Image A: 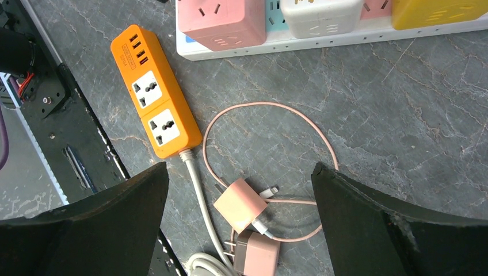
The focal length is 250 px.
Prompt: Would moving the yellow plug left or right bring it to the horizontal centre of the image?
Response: right

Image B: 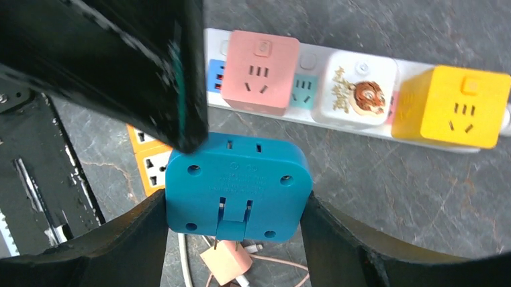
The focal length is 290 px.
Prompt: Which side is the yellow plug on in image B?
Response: right

